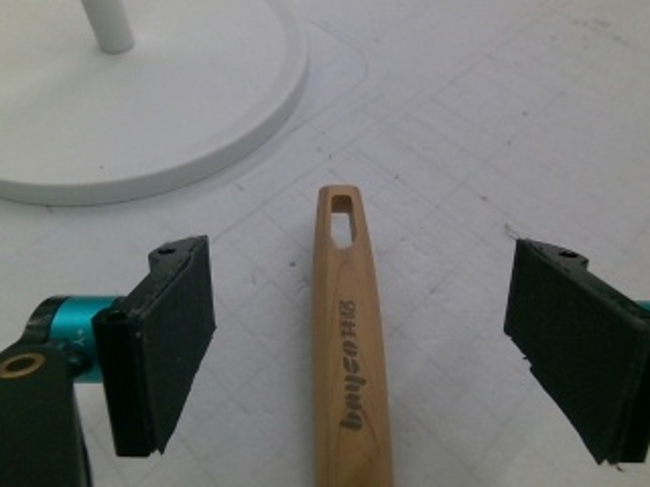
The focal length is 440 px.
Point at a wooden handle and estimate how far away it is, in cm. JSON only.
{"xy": [350, 398], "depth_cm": 13.2}
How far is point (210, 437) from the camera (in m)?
0.14
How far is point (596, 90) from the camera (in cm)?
25.2
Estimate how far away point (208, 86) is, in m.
0.23
